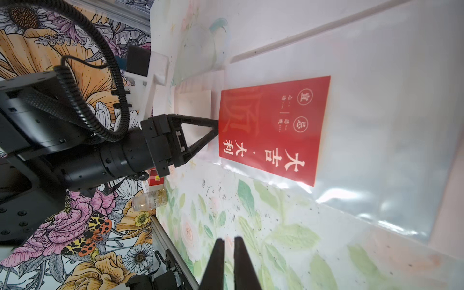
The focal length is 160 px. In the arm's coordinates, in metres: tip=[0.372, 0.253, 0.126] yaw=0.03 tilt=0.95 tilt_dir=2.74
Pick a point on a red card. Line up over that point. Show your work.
Red card: pixel (271, 117)
Spot straight below the gripper: (315, 198)
Offset right in the picture ≈ -0.050 m
Offset up in the picture ≈ 0.078 m
Picture right, in the arm's axes = (cos(yaw), sin(yaw)) = (cos(0.03), sin(0.03)) = (1.000, 0.030)
Picture up, in the arm's axes = (-sin(yaw), cos(yaw)) = (-0.030, 1.000)
Move = offset right · picture right + offset up · picture up = -0.050 · (1.000, 0.030) + 0.078 · (-0.030, 1.000) = (-0.052, 0.076) m
Goal = tip + move = (0.372, 0.253) + (-0.052, 0.076) = (0.320, 0.329) m
Distance to move = √((-0.052)² + 0.076²) = 0.092 m
Lined up to begin with (within 0.02 m)? 0.092 ≥ 0.02, so no
